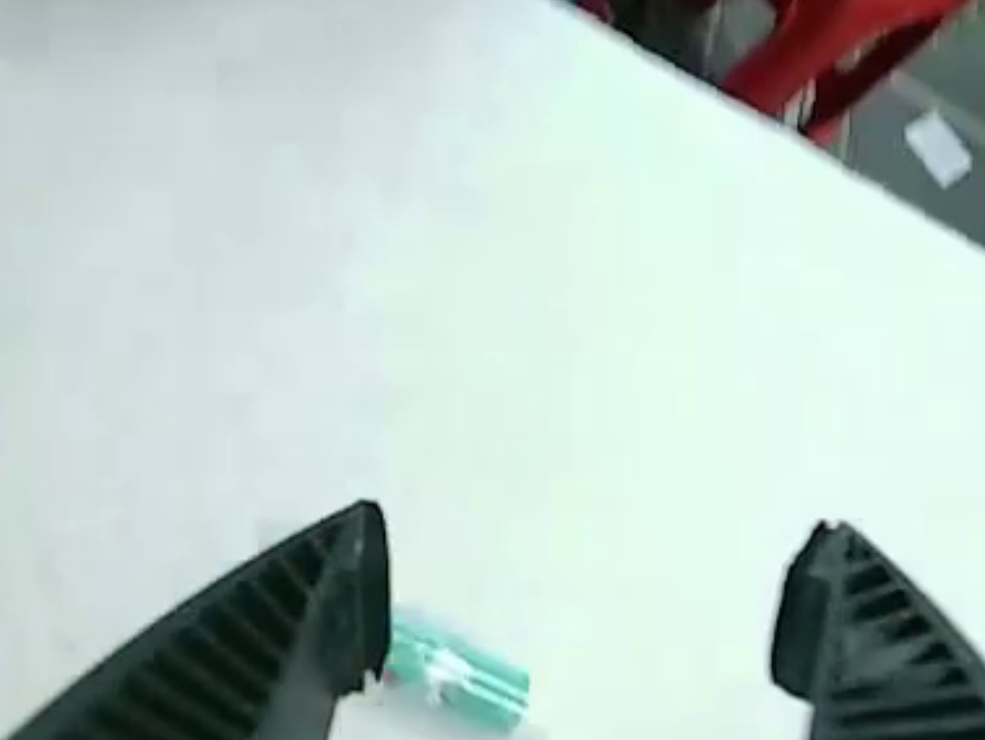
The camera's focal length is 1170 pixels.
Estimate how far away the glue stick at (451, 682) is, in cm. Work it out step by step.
Real size ≈ 2.0 cm
Edge pixels: (440, 707), (470, 643)
Size in the image = √((470 - 440)² + (707 - 643)²) = 71 px
Distance from the camera = focal length · real size / size in the image = 1170 · 2.0 / 71 = 33.0 cm
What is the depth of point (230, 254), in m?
0.355
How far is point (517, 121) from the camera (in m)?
0.423
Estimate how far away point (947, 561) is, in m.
0.431
